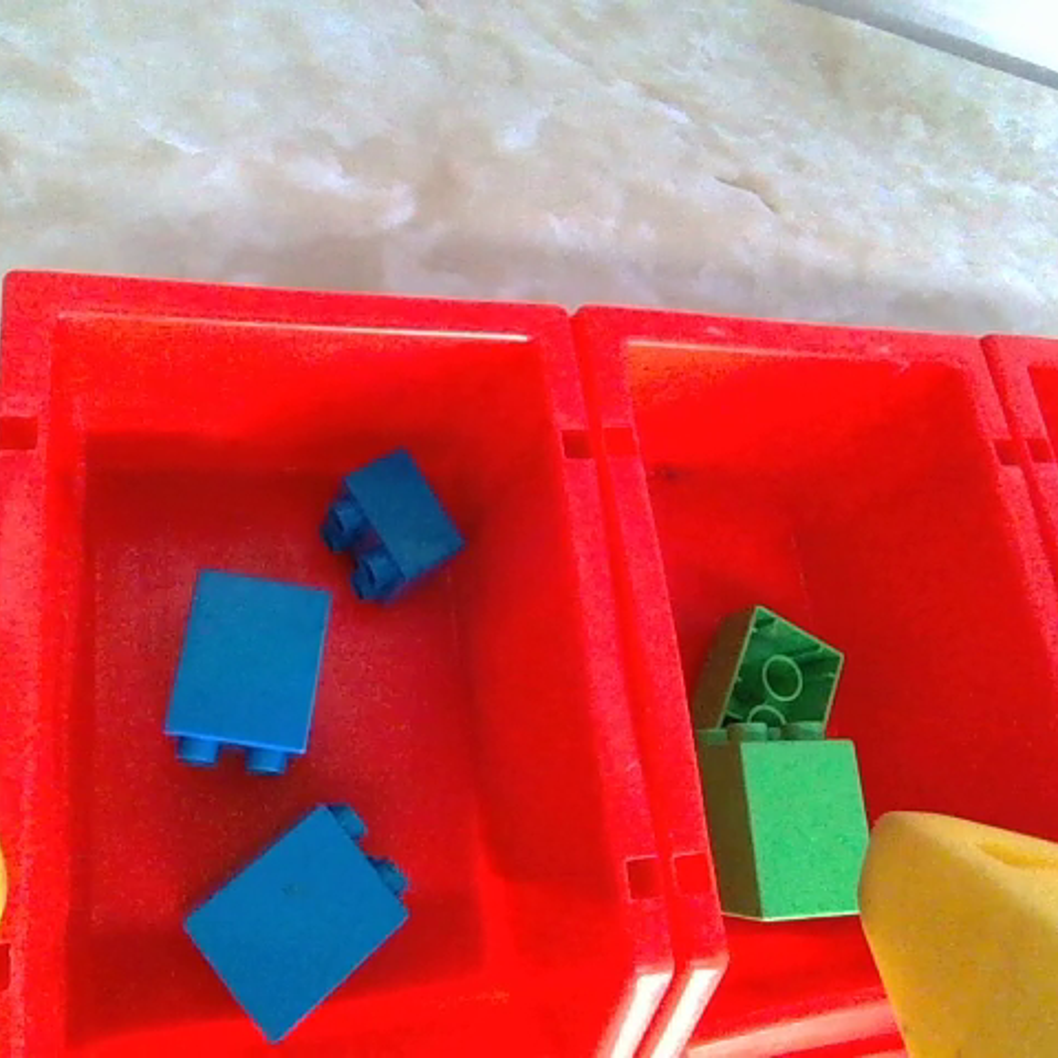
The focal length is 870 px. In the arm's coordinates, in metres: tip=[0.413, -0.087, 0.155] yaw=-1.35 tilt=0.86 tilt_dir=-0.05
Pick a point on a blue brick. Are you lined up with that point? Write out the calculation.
Blue brick: at (314, 904)
Spot straight below the gripper: (286, 857)
Offset right in the image: about 0.006 m
Offset up in the image: about -0.010 m
Image right, in the arm's axes = (cos(yaw), sin(yaw)) = (cos(-1.35), sin(-1.35)) = (0.219, -0.976)
Image up, in the arm's axes = (-sin(yaw), cos(yaw)) = (0.976, 0.219)
Move = offset right * image right + offset up * image up = 0.006 * (0.219, -0.976) + (-0.010) * (0.976, 0.219) = (-0.008, -0.008) m
New position = tip + move = (0.413, -0.087) + (-0.008, -0.008) = (0.405, -0.095) m
Length of the move = sqrt((-0.008)^2 + (-0.008)^2) = 0.011 m
Lined up (within 0.02 m)? 0.011 < 0.02, so yes
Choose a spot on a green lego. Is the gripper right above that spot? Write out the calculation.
Green lego: at (770, 673)
Spot straight below the gripper: (286, 857)
Offset right in the image: about 0.141 m
Offset up in the image: about 0.051 m
Image right, in the arm's axes = (cos(yaw), sin(yaw)) = (cos(-1.35), sin(-1.35)) = (0.219, -0.976)
Image up, in the arm's axes = (-sin(yaw), cos(yaw)) = (0.976, 0.219)
Move = offset right * image right + offset up * image up = 0.141 * (0.219, -0.976) + 0.051 * (0.976, 0.219) = (0.081, -0.126) m
New position = tip + move = (0.413, -0.087) + (0.081, -0.126) = (0.494, -0.213) m
Length of the move = sqrt(0.081^2 + (-0.126)^2) = 0.150 m
Lined up (within 0.02 m)? 0.150 >= 0.02, so no
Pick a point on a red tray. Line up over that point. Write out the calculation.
Red tray: at (181, 430)
Spot straight below the gripper: (286, 857)
Offset right in the image: about -0.032 m
Offset up in the image: about 0.098 m
Image right, in the arm's axes = (cos(yaw), sin(yaw)) = (cos(-1.35), sin(-1.35)) = (0.219, -0.976)
Image up, in the arm's axes = (-sin(yaw), cos(yaw)) = (0.976, 0.219)
Move = offset right * image right + offset up * image up = -0.032 * (0.219, -0.976) + 0.098 * (0.976, 0.219) = (0.089, 0.053) m
New position = tip + move = (0.413, -0.087) + (0.089, 0.053) = (0.502, -0.034) m
Length of the move = sqrt(0.089^2 + 0.053^2) = 0.104 m
Already lined up (within 0.02 m)? 0.104 >= 0.02, so no
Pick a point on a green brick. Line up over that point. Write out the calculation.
Green brick: at (783, 803)
Spot straight below the gripper: (286, 857)
Offset right in the image: about 0.109 m
Offset up in the image: about 0.011 m
Image right, in the arm's axes = (cos(yaw), sin(yaw)) = (cos(-1.35), sin(-1.35)) = (0.219, -0.976)
Image up, in the arm's axes = (-sin(yaw), cos(yaw)) = (0.976, 0.219)
Move = offset right * image right + offset up * image up = 0.109 * (0.219, -0.976) + 0.011 * (0.976, 0.219) = (0.035, -0.104) m
New position = tip + move = (0.413, -0.087) + (0.035, -0.104) = (0.448, -0.191) m
Length of the move = sqrt(0.035^2 + (-0.104)^2) = 0.110 m
Already lined up (within 0.02 m)? 0.110 >= 0.02, so no
